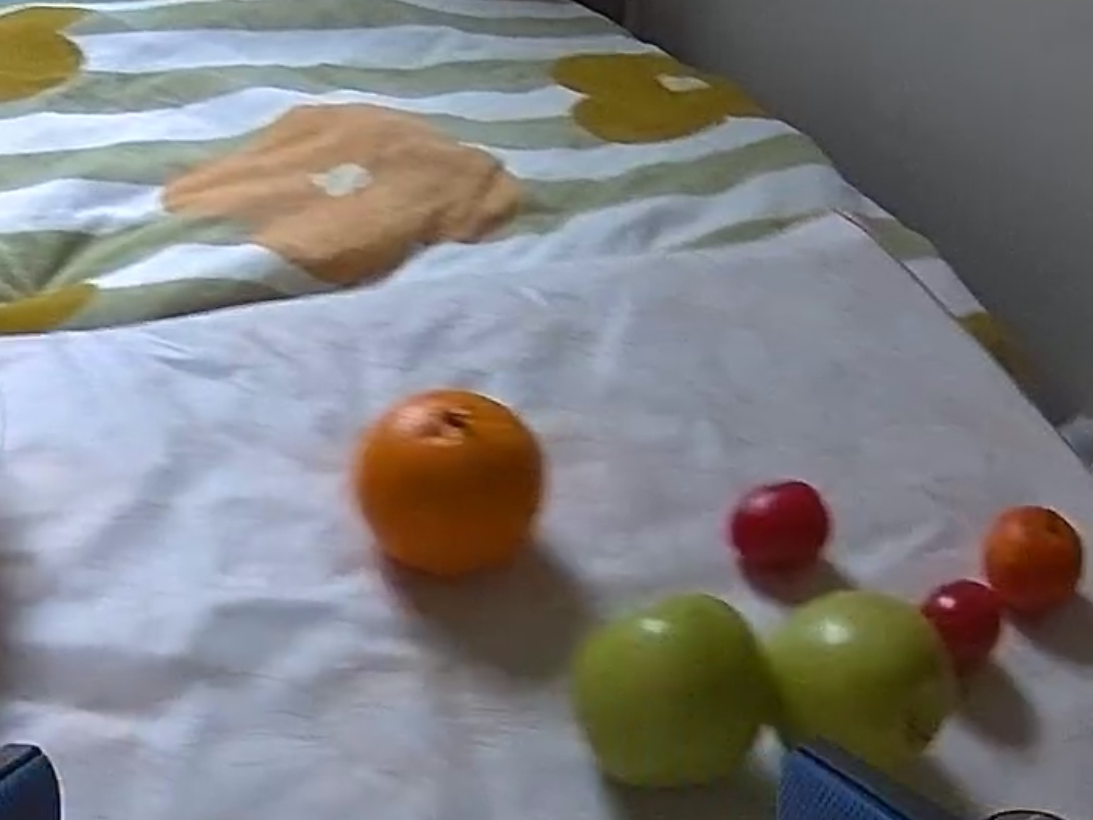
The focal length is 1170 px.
Query: I'd like to know the width of the green apple @ 671,686.
Options: 7.3 centimeters | 10.4 centimeters | 5.1 centimeters
Result: 5.1 centimeters
